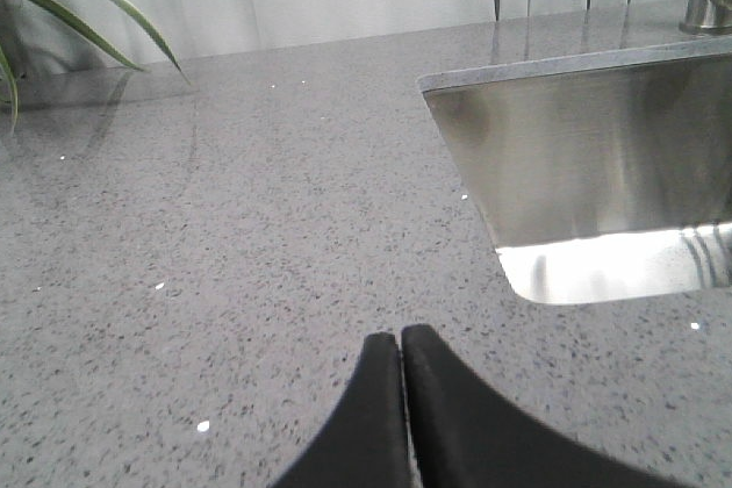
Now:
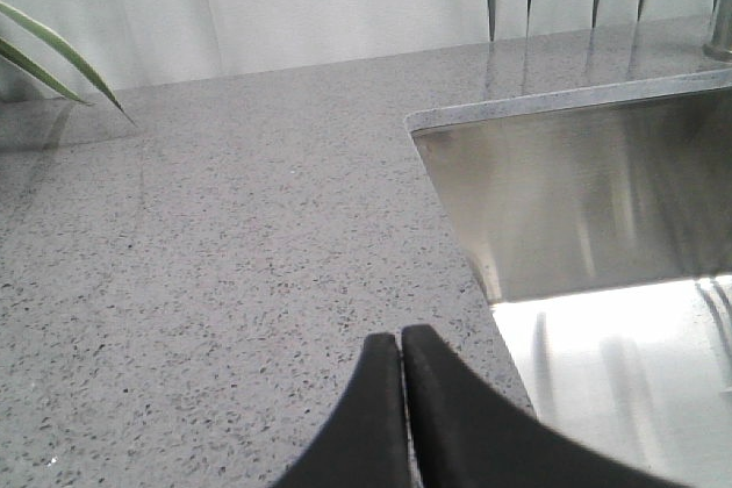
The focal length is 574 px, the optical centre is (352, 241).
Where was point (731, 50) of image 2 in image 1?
[701, 25]
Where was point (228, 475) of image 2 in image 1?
[284, 289]
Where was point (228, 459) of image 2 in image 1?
[283, 282]
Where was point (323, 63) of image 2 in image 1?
[347, 38]
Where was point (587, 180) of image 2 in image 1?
[574, 137]
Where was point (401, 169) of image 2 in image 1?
[412, 115]
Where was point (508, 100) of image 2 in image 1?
[505, 65]
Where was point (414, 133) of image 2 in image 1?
[425, 93]
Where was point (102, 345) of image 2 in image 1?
[186, 224]
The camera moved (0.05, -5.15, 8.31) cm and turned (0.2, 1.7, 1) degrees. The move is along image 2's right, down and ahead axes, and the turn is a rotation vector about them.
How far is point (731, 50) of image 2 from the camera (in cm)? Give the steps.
Same point in image 1: (701, 25)
Lens distortion: small
With the camera's turn undone = (701, 25) rotated by (-0.2, -1.7, -1) degrees = (674, 25)
Disparity in x = 674 - 731 = -57 px
Pixels from centre = 674 - 352 = 322 px
Depth = (focal length · move right - pixels from centre · move ahead) / disparity = (574 · 0.05 - 322 · 8.31) / (-57) = (28.7 - 2675.82) / (-57) = -2647.12 / (-57) = 46.4 cm
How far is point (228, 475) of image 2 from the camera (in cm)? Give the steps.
Same point in image 1: (284, 289)
Lens distortion: small
With the camera's turn undone = (284, 289) rotated by (-0.2, -1.7, -1) degrees = (268, 293)
Disparity in y = 293 - 475 = -182 px
Pixels from centre = 293 - 241 = 52 px
Depth = (focal length · move down - pixels from centre · move ahead) / disparity = (574 · (-5.15) - 52 · 8.31) / (-182) = (-2956.1 - 432.12) / (-182) = -3388.22 / (-182) = 18.6 cm
